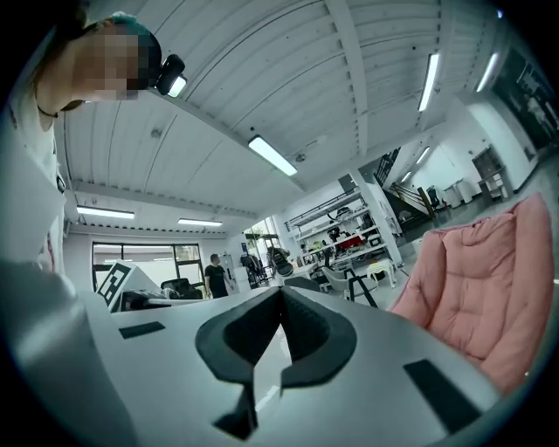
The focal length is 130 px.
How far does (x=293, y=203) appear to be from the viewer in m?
3.977

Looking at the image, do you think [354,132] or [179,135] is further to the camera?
[354,132]

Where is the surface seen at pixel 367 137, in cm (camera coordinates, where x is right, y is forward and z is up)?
(184.6, 227.2, 185.2)

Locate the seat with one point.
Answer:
[489, 287]

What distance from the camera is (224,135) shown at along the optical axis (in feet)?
4.918

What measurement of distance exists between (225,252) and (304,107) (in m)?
4.930

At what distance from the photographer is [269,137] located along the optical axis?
1.981 metres

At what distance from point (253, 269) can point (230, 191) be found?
3295mm

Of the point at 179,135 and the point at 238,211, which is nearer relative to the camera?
the point at 179,135

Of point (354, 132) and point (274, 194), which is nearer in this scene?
point (354, 132)

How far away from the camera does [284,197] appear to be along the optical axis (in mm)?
4072

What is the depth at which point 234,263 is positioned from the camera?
481.7cm

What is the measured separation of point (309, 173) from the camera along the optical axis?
3.328 meters

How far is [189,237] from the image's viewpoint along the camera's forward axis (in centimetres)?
396.6

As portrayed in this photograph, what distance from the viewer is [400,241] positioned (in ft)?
11.375

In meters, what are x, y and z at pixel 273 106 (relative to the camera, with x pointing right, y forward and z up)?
(-0.111, 1.490, 1.616)

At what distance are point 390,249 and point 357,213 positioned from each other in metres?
1.122

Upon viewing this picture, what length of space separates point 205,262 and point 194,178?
3119mm
